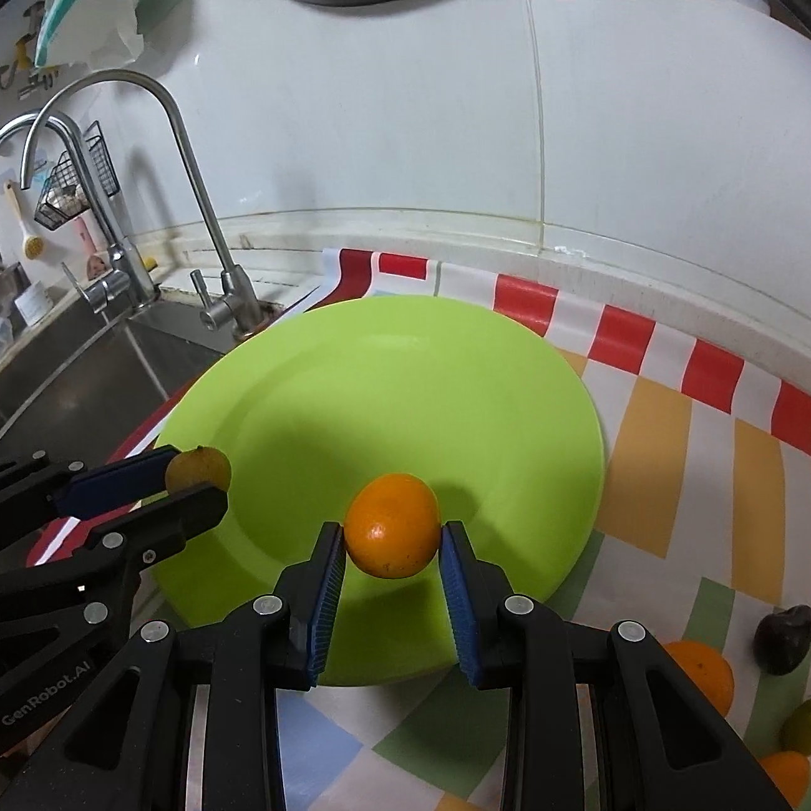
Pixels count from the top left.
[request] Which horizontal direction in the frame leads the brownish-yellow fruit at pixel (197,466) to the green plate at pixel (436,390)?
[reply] Right
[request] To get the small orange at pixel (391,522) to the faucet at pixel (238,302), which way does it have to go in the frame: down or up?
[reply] Up
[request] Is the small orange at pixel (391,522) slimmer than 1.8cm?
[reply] No
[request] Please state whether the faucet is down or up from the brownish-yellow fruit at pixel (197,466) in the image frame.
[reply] Up
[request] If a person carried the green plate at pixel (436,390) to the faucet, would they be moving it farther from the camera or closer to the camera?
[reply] Farther
